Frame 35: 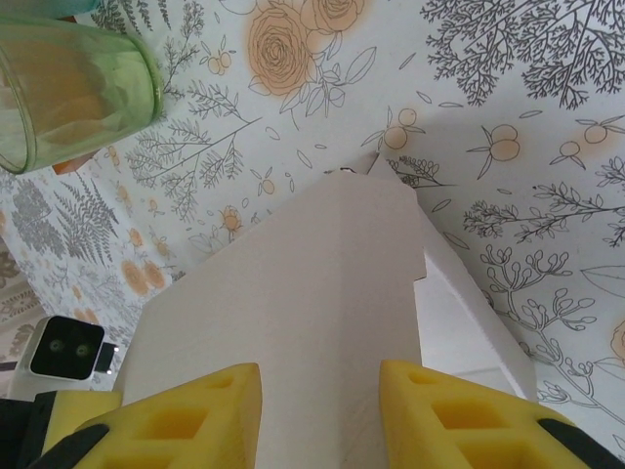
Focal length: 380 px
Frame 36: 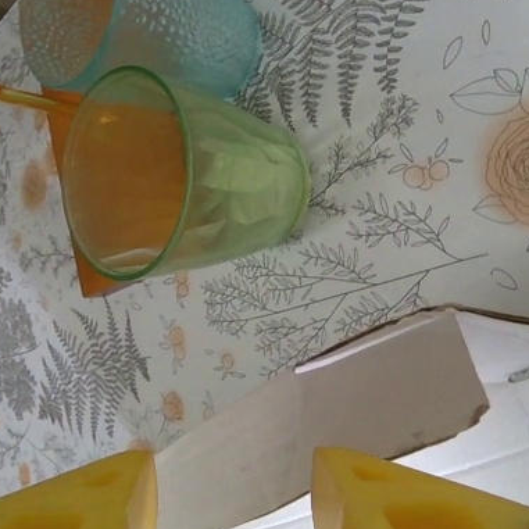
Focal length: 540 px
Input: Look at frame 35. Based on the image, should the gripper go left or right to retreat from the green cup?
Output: right
